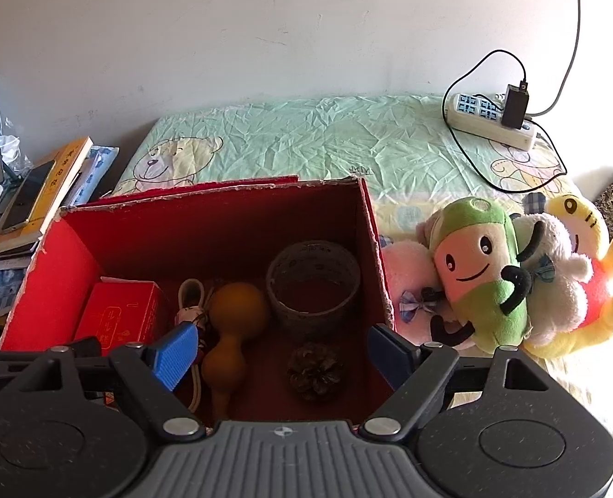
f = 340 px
Question: Distance of the surface at (393,28) from the lens? I need it in mm.
Answer: 511 millimeters

Question: The surface at (173,230) further away than the surface at (58,174)?
Answer: No

Question: Checking: how far is the surface at (355,242) from my camera right now? I need it in mm.
Answer: 322 millimeters

Question: Compare the depth of the surface at (324,20) and the surface at (567,360). Which is farther?
Answer: The surface at (324,20)

Question: i need the depth for the surface at (191,200)
I need it in mm.
Answer: 275 millimeters

Question: What's the 3D distance the surface at (567,360) to the surface at (173,230)? I need it in mm.
Answer: 423 millimeters

Question: I want to know how far the surface at (191,200) is from the surface at (324,20). I need it in mm.
Answer: 445 millimeters

